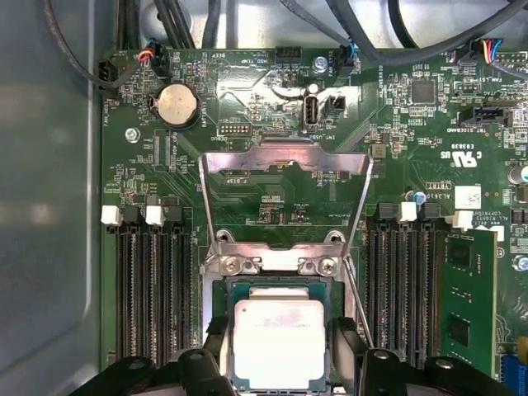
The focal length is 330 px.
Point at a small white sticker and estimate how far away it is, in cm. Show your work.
Pixel: (468, 195)
Endpoints: (454, 198), (480, 198)
Size in pixels = 480 - 454 = 26 px
Physical size: about 1.3 cm
Depth = focal length * physical size / size in pixels = 330 * 1.3 / 26 = 16.5 cm
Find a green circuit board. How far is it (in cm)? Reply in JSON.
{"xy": [397, 115], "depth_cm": 16.3}
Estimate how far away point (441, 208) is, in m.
0.162
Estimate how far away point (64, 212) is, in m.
0.141
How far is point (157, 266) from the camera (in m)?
0.162
